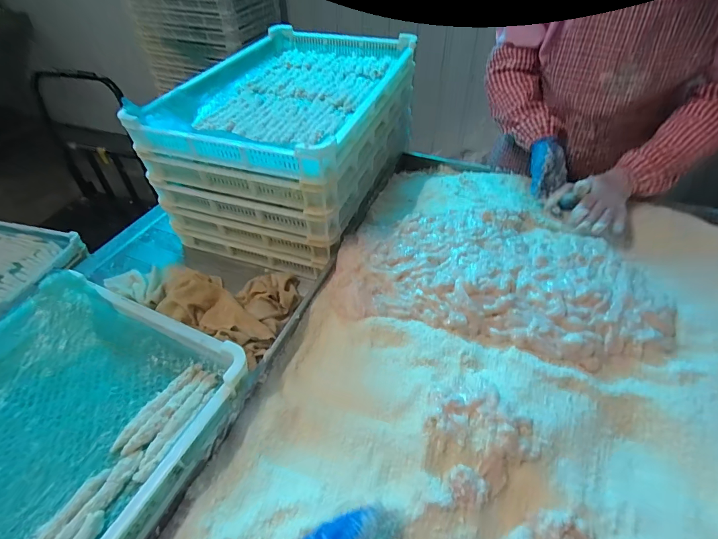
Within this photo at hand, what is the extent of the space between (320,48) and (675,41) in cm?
77.1

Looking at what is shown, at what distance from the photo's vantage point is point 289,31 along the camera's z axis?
1030 millimetres

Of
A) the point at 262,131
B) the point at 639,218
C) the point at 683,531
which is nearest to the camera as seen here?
the point at 683,531

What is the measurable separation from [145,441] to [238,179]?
426 mm

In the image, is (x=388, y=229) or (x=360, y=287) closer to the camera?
(x=360, y=287)

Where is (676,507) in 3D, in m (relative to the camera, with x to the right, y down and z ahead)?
(0.349, 0.261, 0.421)

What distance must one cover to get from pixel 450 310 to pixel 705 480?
0.338m

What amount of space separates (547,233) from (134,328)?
2.390ft

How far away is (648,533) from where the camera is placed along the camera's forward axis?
1.318 ft

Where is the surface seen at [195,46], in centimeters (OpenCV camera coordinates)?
(-77.0, -104.9, 180.0)

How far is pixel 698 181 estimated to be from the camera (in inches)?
60.25

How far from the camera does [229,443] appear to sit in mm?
506

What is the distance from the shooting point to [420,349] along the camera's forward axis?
0.530 m

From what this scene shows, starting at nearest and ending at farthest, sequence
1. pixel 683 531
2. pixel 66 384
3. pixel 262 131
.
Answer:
1. pixel 683 531
2. pixel 66 384
3. pixel 262 131

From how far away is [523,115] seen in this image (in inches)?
33.63

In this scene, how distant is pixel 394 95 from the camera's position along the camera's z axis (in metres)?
0.871

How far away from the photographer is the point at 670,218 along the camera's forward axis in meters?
0.796

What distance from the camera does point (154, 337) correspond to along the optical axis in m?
0.598

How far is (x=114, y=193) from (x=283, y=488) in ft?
7.181

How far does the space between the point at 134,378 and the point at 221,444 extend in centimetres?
17.3

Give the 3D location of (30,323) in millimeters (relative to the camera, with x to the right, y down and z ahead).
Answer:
(-519, 85, 605)

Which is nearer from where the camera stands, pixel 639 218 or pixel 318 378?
pixel 318 378
